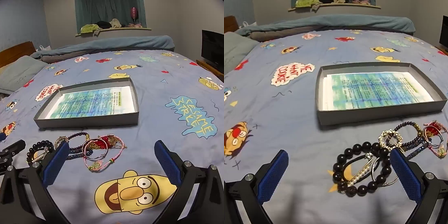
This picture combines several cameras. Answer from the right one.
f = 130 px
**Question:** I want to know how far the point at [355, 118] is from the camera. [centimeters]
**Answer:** 22

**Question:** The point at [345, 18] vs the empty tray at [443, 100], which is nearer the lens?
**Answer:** empty tray at [443, 100]

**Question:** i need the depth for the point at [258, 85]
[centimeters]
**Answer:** 36

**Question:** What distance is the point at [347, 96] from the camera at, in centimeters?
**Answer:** 29

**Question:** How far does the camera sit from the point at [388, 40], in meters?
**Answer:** 0.68

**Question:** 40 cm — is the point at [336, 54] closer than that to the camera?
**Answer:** no

